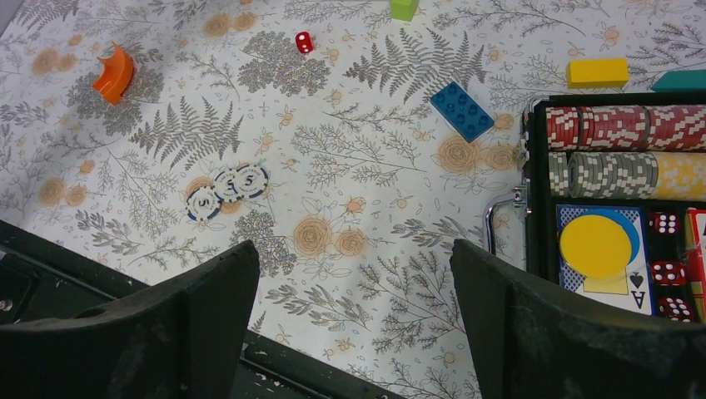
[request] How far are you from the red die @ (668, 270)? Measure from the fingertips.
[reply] Around 27.8 cm to the red die @ (668, 270).
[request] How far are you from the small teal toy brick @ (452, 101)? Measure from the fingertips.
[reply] Around 27.6 cm to the small teal toy brick @ (452, 101).
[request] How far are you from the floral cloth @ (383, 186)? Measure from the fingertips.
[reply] Around 22.8 cm to the floral cloth @ (383, 186).
